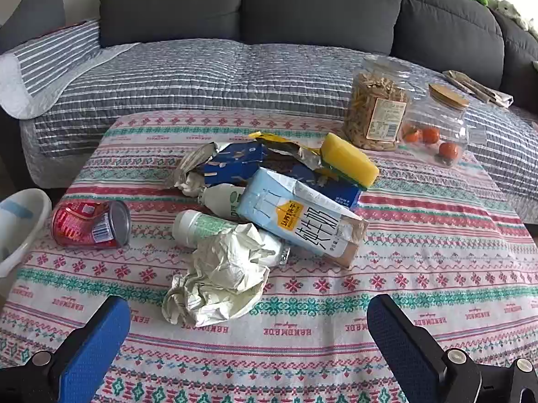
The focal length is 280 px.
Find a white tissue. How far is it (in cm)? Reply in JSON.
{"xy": [224, 282], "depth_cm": 21.4}
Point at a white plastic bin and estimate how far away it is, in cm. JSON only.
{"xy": [22, 207], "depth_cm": 38.9}
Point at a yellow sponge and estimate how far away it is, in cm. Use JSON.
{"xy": [339, 153], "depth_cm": 27.9}
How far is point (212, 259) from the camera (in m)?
0.21
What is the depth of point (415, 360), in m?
0.07
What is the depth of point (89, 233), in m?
0.25
